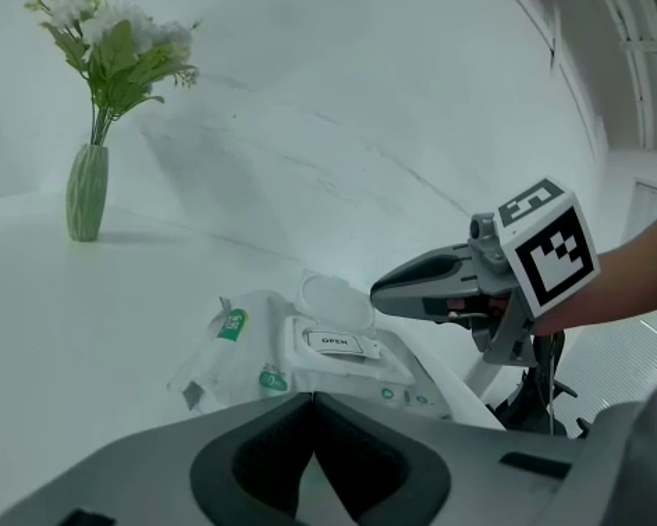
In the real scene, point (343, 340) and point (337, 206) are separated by 43.8 centimeters, point to point.
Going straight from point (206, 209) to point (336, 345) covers 45.4 centimeters.
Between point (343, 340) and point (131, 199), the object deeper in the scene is point (131, 199).
